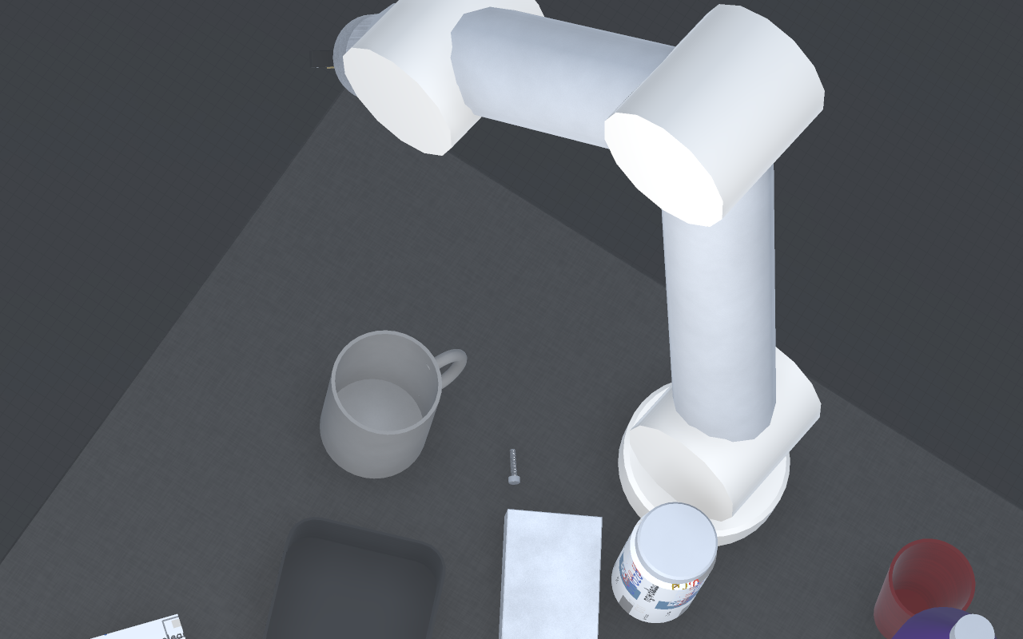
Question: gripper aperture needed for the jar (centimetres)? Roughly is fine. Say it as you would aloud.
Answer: seven centimetres

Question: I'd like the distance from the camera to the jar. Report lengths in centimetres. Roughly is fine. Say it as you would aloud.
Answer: two hundred eighty centimetres

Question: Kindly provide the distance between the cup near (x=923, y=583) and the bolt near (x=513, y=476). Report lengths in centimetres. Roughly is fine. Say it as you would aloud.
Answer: thirty-five centimetres

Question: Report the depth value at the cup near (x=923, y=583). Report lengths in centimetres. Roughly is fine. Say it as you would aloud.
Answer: two hundred ninety-two centimetres

